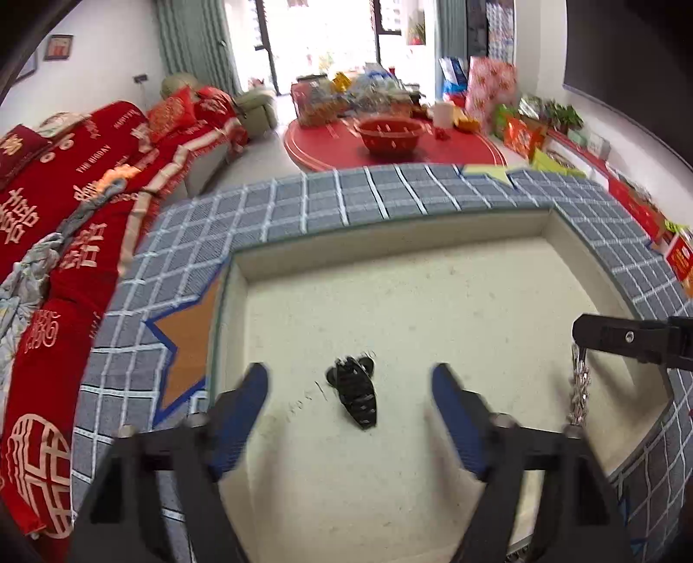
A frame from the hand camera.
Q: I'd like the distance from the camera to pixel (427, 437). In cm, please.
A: 12.2 cm or so.
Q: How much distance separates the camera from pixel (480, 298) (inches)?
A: I'd say 6.8 in.
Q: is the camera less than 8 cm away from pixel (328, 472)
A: Nope
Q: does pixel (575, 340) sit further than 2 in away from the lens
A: Yep
